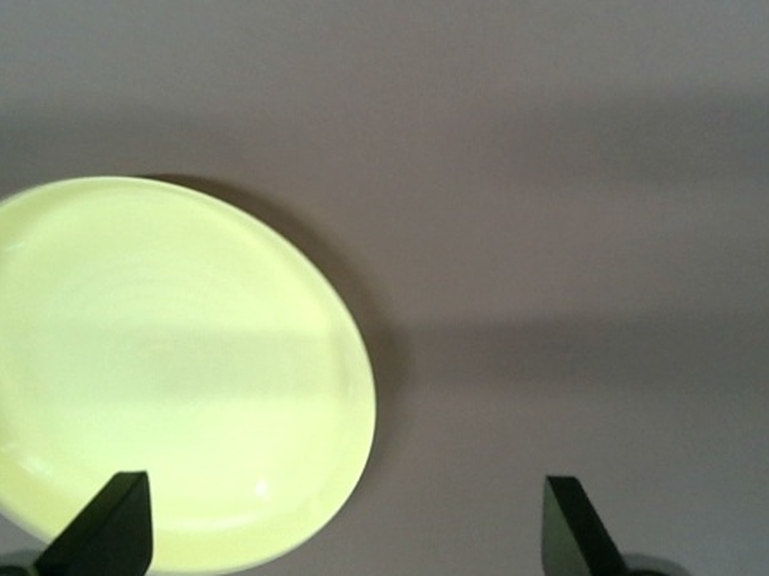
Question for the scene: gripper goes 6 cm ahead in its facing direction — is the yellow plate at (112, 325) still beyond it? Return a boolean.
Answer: true
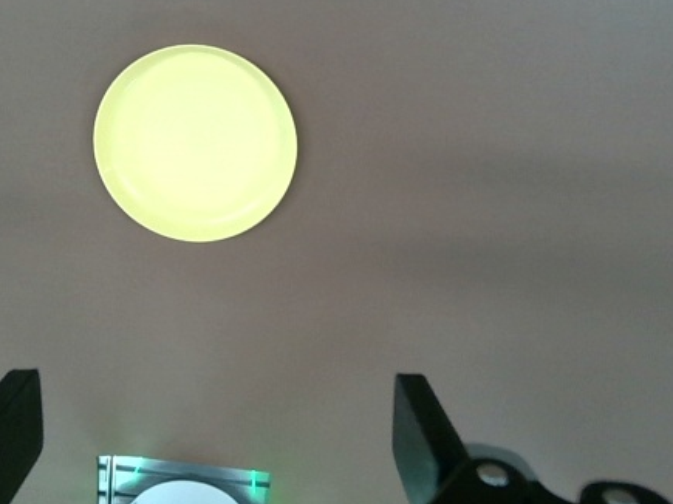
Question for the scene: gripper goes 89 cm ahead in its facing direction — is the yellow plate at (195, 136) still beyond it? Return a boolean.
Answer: false
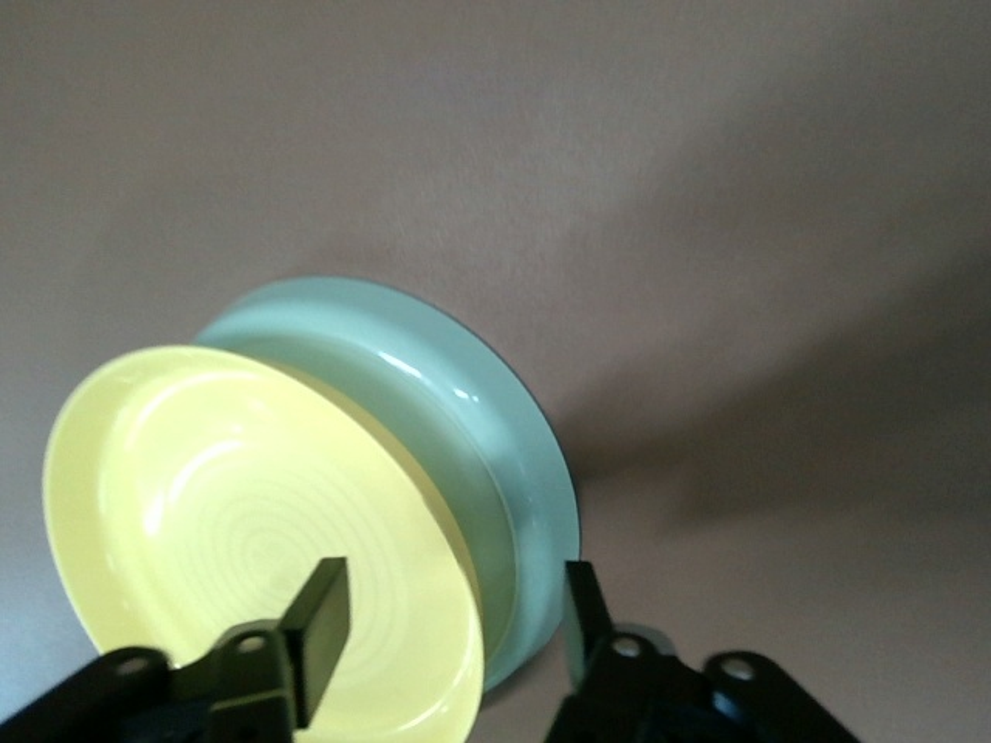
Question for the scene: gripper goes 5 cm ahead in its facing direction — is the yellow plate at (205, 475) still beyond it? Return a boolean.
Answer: true
